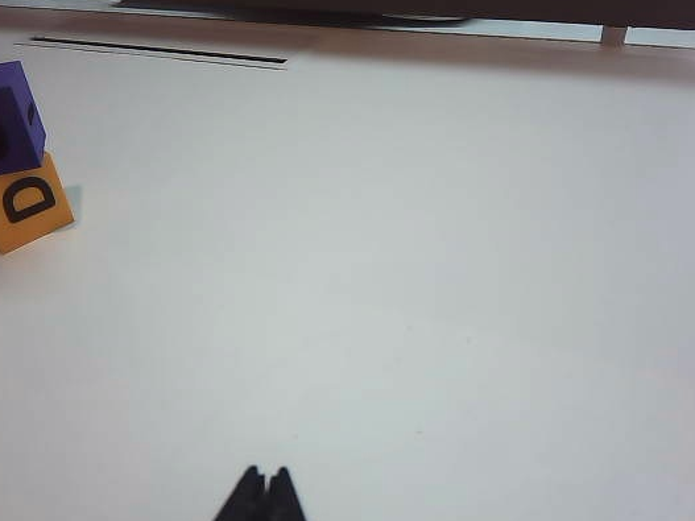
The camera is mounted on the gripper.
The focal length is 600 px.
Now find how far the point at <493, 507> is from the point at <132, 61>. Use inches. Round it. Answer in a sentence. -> That's roughly 24 inches.
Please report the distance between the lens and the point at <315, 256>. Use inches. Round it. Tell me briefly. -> 14 inches or so.
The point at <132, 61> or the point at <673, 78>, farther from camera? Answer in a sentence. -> The point at <132, 61> is farther.
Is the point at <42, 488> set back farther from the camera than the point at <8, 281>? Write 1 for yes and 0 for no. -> 0
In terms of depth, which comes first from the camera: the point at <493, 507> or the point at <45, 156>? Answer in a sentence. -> The point at <493, 507> is nearer.
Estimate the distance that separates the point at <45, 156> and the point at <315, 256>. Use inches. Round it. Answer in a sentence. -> I'd say 7 inches.
